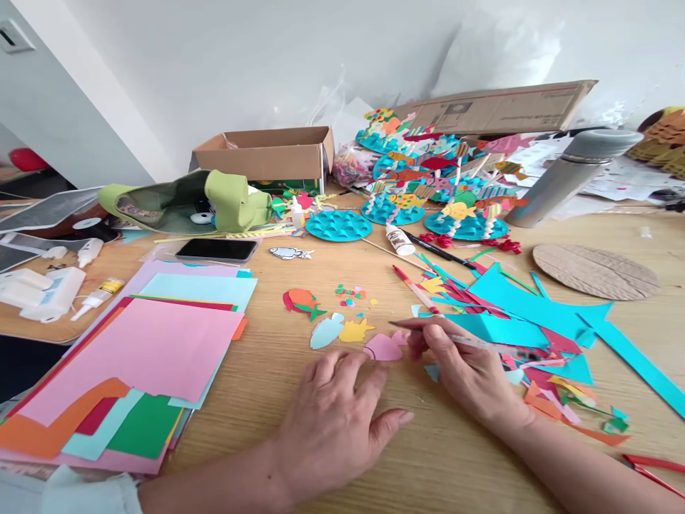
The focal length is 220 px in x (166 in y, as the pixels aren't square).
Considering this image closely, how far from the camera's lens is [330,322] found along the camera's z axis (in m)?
0.334

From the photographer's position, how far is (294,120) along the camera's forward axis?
76.8cm

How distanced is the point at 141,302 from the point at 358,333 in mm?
366

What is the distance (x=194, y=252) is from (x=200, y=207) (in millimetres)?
177

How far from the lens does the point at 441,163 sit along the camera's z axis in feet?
1.743

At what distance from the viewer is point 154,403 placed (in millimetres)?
229

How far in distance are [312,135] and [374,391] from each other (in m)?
0.764

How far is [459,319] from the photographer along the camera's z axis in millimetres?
342

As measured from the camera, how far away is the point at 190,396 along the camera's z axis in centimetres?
23.8

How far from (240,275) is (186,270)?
118 mm

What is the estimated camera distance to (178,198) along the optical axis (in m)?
0.462

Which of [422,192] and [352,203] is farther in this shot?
[352,203]

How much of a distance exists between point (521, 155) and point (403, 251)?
2.094 feet

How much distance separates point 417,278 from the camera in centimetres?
40.9

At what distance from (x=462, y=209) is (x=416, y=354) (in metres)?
0.351

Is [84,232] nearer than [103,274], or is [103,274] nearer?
[103,274]

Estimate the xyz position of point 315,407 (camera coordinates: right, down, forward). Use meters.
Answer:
(-0.026, 0.188, 0.209)

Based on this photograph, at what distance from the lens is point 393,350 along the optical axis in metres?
0.311

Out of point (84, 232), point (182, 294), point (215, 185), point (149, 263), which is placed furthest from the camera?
point (84, 232)

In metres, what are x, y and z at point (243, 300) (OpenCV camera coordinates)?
(-0.163, 0.095, 0.344)

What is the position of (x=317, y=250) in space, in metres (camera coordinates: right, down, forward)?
(-0.054, -0.017, 0.456)

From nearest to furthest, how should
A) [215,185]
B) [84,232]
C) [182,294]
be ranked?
1. [215,185]
2. [182,294]
3. [84,232]
